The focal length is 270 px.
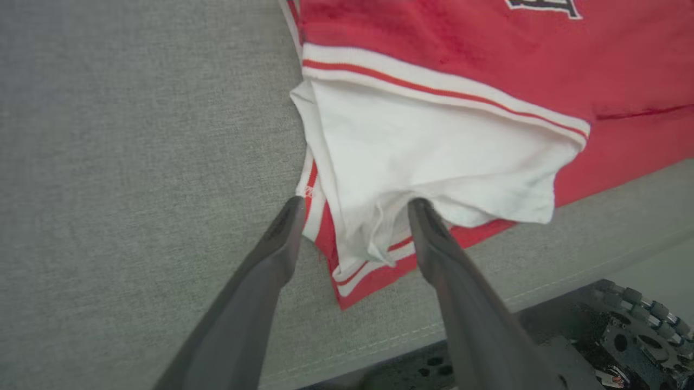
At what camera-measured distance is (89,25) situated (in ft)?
0.45

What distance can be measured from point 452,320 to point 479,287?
0.035 feet

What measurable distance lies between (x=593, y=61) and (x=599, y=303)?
39.7 cm

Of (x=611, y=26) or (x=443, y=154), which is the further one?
(x=611, y=26)

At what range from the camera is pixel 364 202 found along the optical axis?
13.1 cm

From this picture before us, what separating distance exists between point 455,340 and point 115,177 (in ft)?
0.53

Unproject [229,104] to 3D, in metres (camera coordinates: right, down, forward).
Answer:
(-0.063, -0.043, 0.141)

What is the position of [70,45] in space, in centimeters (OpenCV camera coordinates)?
(-14.9, -7.6, 13.3)

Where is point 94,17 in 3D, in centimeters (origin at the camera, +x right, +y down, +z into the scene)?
(-13.9, -9.4, 13.8)

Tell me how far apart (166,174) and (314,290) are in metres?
0.10

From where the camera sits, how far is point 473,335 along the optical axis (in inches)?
2.33

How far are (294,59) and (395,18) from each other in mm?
59

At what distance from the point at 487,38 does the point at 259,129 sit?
14.5 centimetres

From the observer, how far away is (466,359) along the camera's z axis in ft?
0.19

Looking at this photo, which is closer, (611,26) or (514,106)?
(514,106)

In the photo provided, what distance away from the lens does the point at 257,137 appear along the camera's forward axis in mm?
141

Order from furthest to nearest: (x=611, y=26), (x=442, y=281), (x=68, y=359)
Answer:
(x=611, y=26)
(x=68, y=359)
(x=442, y=281)

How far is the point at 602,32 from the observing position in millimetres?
183

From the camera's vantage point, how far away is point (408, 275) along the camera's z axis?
5.89 inches

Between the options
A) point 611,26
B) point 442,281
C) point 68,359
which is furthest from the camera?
point 611,26

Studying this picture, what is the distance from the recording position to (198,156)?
0.444 ft

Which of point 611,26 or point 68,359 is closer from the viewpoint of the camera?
point 68,359

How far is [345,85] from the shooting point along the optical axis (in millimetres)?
139
